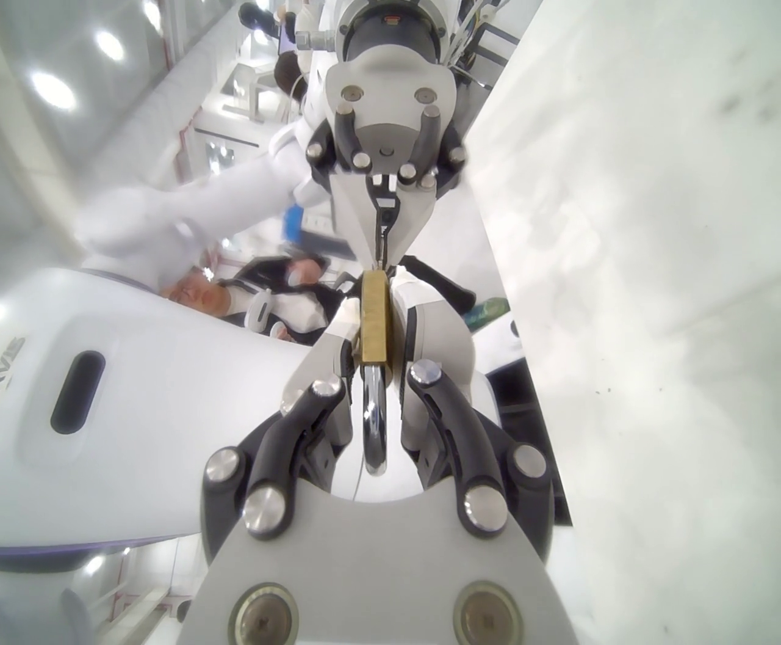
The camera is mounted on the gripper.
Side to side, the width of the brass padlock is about 0.011 metres.
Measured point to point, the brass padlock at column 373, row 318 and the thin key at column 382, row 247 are 0.050 metres apart.
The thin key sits 0.142 metres from the camera.
